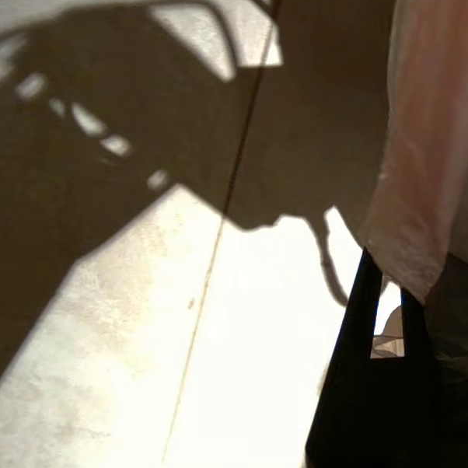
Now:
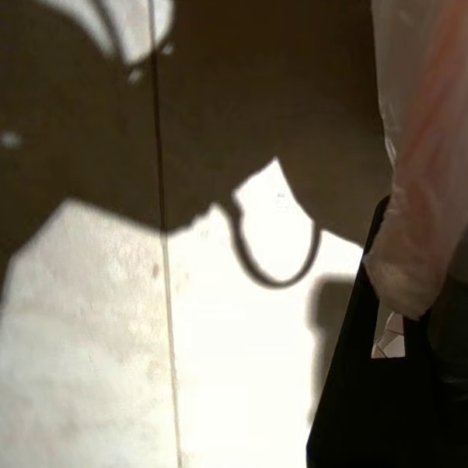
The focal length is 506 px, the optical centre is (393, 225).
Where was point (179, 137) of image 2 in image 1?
[249, 191]
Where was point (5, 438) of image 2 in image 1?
[7, 422]
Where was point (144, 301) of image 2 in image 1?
[173, 327]
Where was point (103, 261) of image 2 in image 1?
[148, 283]
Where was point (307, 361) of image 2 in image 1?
[304, 423]
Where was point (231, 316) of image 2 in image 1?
[246, 362]
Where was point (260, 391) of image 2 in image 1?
[251, 440]
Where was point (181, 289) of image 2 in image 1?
[209, 326]
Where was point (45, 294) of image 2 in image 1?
[88, 299]
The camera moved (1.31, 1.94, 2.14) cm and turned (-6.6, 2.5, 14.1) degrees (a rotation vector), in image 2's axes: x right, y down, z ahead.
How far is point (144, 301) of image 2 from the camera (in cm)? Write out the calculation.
Match in image 1: (173, 327)
Lens distortion: small
Without the rotation = (173, 327) rotated by (6.6, -2.5, -14.1) degrees = (176, 322)
Shift in x = 176 - 144 = 32 px
Pixels from centre = 176 - 393 = -217 px
Depth = (focal length * move right - pixels from centre * move ahead) / shift = (506 * 1.31 - (-217) * 2.14) / 32 = (662.86 - (-464.38)) / 32 = 1127.24 / 32 = 35.2 cm
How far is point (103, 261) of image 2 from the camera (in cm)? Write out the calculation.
Match in image 1: (148, 283)
Lens distortion: small
Without the rotation = (148, 283) rotated by (6.6, -2.5, -14.1) degrees = (139, 287)
Shift in x = 139 - 103 = 36 px
Pixels from centre = 139 - 393 = -254 px
Depth = (focal length * move right - pixels from centre * move ahead) / shift = (506 * 1.31 - (-254) * 2.14) / 36 = (662.86 - (-543.56)) / 36 = 1206.42 / 36 = 33.5 cm
